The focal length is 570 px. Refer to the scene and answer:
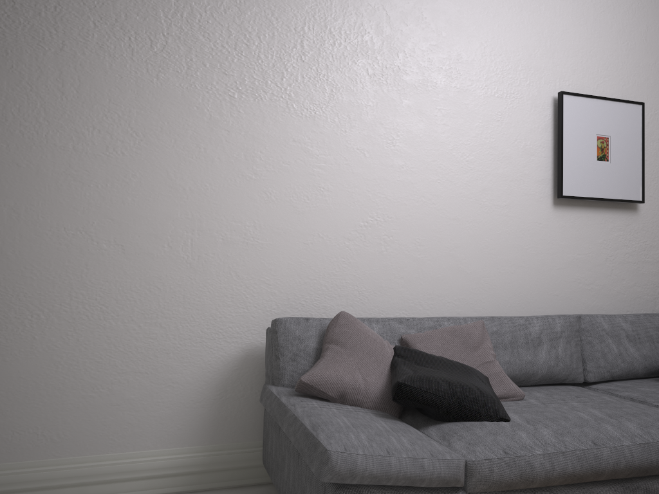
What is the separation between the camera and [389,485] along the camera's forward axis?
1545 mm

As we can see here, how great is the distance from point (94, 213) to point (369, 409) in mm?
1371

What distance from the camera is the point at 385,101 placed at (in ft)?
9.15

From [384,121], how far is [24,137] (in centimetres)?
156

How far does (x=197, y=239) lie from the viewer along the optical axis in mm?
2480

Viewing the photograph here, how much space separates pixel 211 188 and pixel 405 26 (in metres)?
1.27

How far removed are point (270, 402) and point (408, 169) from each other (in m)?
1.33

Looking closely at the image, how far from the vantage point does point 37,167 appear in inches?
89.9

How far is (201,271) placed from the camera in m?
2.48

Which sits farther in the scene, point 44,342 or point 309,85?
point 309,85

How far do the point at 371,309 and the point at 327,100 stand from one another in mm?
1014

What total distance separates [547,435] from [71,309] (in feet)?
6.11

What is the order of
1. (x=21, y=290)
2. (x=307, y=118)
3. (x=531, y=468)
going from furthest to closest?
(x=307, y=118), (x=21, y=290), (x=531, y=468)

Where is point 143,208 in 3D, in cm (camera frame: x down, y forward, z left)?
(-17, 241, 88)

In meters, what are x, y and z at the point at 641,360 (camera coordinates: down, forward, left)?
(0.55, 2.77, -1.40)

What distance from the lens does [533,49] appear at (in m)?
3.08

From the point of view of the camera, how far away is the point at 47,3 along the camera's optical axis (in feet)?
7.58

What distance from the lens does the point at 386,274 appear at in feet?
9.08

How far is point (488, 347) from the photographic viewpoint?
7.93 feet

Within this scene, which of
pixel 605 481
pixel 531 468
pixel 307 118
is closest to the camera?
pixel 531 468

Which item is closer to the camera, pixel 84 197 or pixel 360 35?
pixel 84 197

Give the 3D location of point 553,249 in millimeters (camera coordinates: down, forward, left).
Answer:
(9, 3089, -1088)

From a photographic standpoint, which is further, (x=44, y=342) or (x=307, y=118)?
(x=307, y=118)
